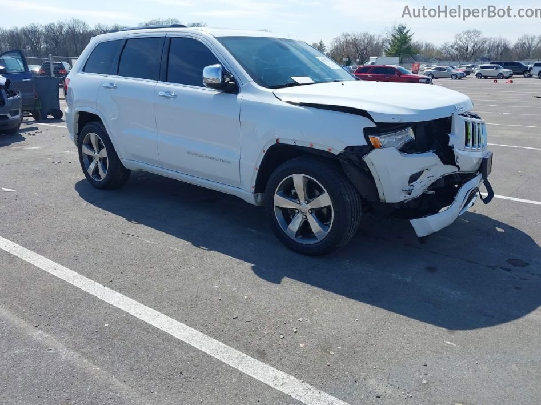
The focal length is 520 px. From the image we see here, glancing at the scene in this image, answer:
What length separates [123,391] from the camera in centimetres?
286

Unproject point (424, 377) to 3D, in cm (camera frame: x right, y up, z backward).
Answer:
(88, -100, -296)

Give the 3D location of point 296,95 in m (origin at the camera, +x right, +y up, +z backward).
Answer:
(0.23, 0.94, -4.53)

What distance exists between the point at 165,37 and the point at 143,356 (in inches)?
146

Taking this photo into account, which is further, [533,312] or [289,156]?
[289,156]

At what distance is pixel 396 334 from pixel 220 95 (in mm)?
2774

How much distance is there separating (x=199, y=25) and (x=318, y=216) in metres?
2.70

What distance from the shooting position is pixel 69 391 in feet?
9.39

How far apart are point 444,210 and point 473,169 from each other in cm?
52

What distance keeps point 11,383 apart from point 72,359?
35 cm

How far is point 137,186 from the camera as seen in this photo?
7.01 m

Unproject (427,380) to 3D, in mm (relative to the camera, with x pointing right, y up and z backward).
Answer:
(891, -1007, -2935)

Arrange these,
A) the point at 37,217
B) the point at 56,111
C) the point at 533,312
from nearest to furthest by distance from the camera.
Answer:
the point at 533,312 < the point at 37,217 < the point at 56,111

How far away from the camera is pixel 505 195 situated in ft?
21.6

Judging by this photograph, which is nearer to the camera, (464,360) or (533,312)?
(464,360)

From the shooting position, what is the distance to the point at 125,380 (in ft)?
9.69

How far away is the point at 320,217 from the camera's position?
461cm

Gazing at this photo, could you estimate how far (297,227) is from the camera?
463 centimetres

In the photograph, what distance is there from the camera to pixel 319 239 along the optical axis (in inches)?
179

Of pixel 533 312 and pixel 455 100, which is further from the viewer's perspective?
pixel 455 100

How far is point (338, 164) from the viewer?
4.42 m

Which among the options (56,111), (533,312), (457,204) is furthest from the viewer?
(56,111)

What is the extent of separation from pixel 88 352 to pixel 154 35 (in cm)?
379
